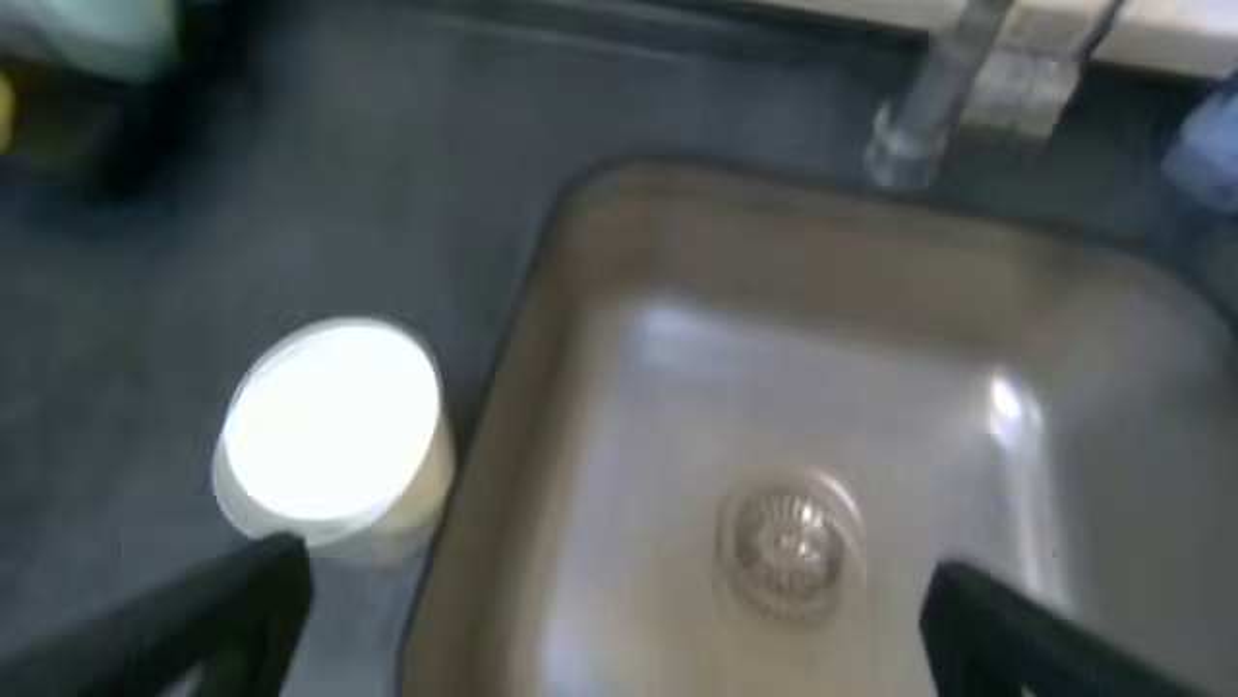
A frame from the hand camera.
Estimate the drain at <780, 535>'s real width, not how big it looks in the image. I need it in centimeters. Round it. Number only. 10
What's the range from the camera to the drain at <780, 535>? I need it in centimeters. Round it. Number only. 49
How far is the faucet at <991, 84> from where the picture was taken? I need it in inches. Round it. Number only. 15
